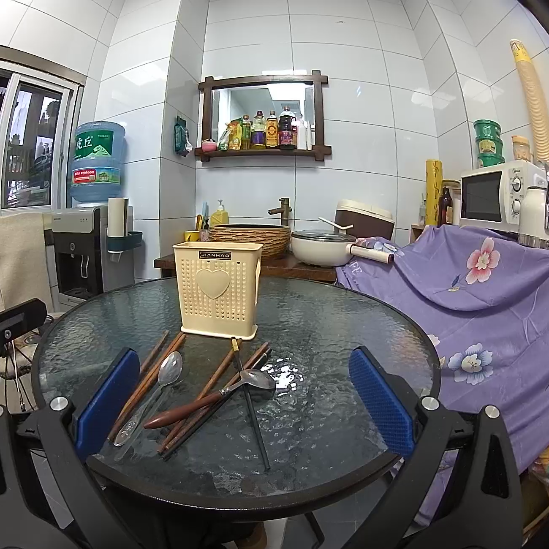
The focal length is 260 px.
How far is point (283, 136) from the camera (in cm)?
121.3
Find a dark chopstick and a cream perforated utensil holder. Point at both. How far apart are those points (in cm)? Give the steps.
Dark chopstick: at (252, 411), depth ≈ 26.2 cm
Cream perforated utensil holder: at (218, 291), depth ≈ 42.1 cm
Offset in the image plane ≈ 13.4 cm
Depth offset = 42.1 − 26.2 = 15.9 cm
Distance = √(offset in the image plane² + depth offset²) = √(13.4² + 15.9²) = 20.8 cm
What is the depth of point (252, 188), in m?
1.430
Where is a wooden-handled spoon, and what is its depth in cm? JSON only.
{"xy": [209, 400], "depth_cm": 26.0}
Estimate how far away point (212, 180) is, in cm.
147.4
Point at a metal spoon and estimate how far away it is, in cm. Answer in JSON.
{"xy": [164, 377], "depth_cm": 30.5}
